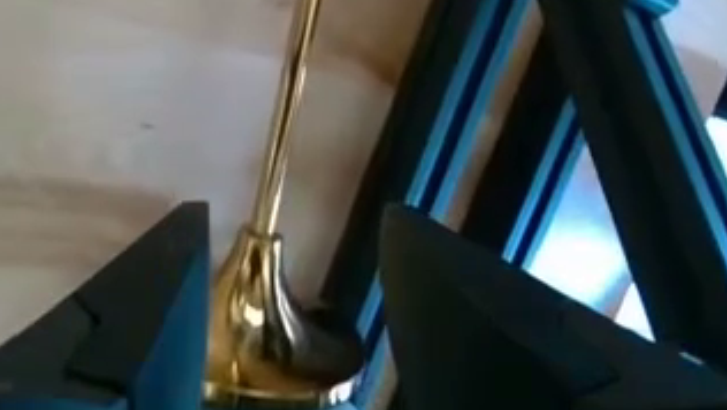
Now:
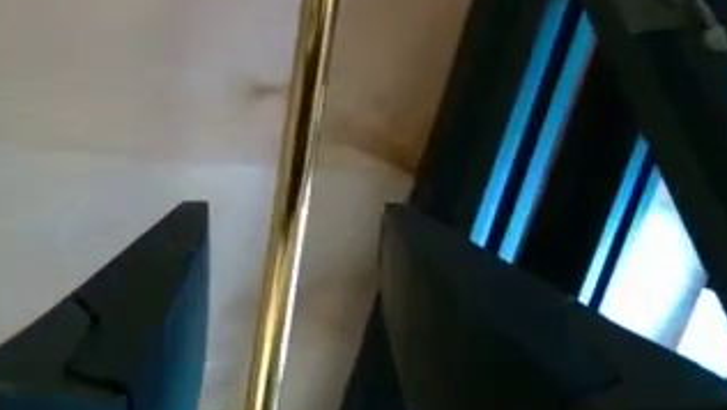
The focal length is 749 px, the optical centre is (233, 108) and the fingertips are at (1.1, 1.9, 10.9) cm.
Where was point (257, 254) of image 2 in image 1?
[266, 121]
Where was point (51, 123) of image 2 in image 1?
[132, 2]
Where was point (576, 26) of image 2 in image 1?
out of view
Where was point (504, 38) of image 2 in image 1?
out of view
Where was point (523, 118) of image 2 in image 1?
[474, 51]
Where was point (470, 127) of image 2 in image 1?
[432, 52]
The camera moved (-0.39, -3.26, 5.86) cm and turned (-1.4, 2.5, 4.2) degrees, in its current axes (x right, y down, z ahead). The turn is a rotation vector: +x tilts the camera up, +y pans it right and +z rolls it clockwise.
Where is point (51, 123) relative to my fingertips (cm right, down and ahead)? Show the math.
Match in image 1: (132, 2)
Lens distortion: small
With the camera's turn undone = (132, 2) rotated by (1.4, -2.5, -4.2) degrees = (90, -9)
Disparity in y = -9 - 123 = -132 px
Pixels from centre = -9 - 108 = -117 px
Depth = (focal length · move down - pixels from centre · move ahead) / disparity = (749 · (-3.26) - (-117) · 5.86) / (-132) = (-2441.74 - (-685.62)) / (-132) = -1756.12 / (-132) = 13.3 cm
Right of the camera = (x - centre x) · depth / focal length = (51 - 233) · 13.3 / 749 = -3.2 cm
Down from the camera = (y - centre y) · depth / focal length = (123 - 108) · 13.3 / 749 = 0.3 cm
Offset = (right, down, depth) - fingertips = (-3.2, 0.3, 13.3) - (1.1, 1.9, 10.9) = (-4.3, -1.6, 2.4) cm
If I closed now, would that point be between the fingertips? no
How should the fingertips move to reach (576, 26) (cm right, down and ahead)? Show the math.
Match in image 1: out of view, so can't triangulate
Depth by eye ≈ 17.1 cm
Right of the camera = (x - centre x) · depth / focal length = (576 - 233) · 17.1 / 749 = 7.8 cm
Down from the camera = (y - centre y) · depth / focal length = (26 - 108) · 17.1 / 749 = -1.9 cm
Offset = (right, down, depth) - fingertips = (7.8, -1.9, 17.1) - (1.1, 1.9, 10.9) = (6.7, -3.8, 6.2) cm
If I closed now, would that point be between the fingertips? no
